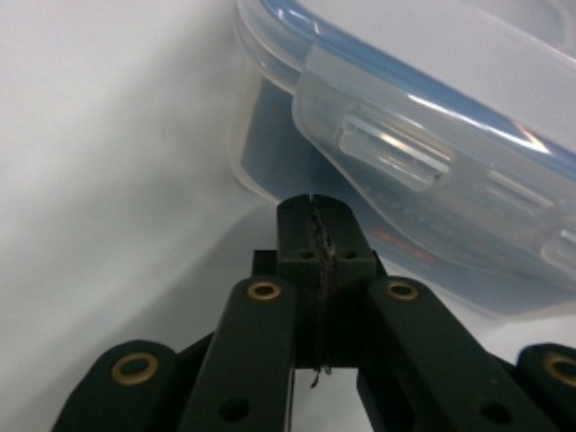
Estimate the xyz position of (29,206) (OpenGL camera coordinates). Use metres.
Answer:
(-0.084, 0.003, -0.124)

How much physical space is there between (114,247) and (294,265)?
75 mm

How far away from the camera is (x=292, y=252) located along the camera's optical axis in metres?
0.082

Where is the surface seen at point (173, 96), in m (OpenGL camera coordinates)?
(-0.044, 0.046, -0.150)

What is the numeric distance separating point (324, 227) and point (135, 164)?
0.080 metres

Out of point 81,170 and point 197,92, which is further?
point 197,92

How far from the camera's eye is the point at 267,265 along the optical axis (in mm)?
91

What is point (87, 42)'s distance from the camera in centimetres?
14.9

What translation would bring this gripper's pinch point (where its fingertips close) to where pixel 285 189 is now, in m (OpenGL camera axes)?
(-0.006, 0.016, -0.016)

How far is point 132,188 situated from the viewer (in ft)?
0.440

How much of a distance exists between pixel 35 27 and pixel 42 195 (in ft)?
0.229

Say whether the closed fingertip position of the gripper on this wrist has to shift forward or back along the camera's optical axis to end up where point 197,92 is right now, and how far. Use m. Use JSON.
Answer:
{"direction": "forward", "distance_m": 0.039}

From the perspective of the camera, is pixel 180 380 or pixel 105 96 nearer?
pixel 180 380

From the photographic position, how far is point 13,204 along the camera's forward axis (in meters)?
0.123

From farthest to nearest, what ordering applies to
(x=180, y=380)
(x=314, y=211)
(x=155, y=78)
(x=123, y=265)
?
(x=155, y=78) > (x=123, y=265) > (x=314, y=211) > (x=180, y=380)

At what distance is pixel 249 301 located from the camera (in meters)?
0.070

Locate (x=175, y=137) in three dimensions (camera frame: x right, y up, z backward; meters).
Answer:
(-0.042, 0.029, -0.144)

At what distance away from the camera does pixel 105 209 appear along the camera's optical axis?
0.130 metres

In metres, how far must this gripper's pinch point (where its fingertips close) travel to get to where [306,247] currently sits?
0.029

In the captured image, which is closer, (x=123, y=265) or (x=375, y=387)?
(x=375, y=387)

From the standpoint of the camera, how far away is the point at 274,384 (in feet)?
0.171

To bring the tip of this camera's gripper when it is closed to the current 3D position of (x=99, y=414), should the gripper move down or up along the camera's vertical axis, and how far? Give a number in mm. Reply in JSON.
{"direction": "down", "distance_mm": 18}

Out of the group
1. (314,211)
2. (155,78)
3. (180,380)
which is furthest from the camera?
(155,78)

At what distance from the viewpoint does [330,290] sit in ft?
0.264

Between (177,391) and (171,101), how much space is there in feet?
0.387

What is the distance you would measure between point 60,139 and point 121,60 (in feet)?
0.133

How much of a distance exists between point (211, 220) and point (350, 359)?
7.4 centimetres
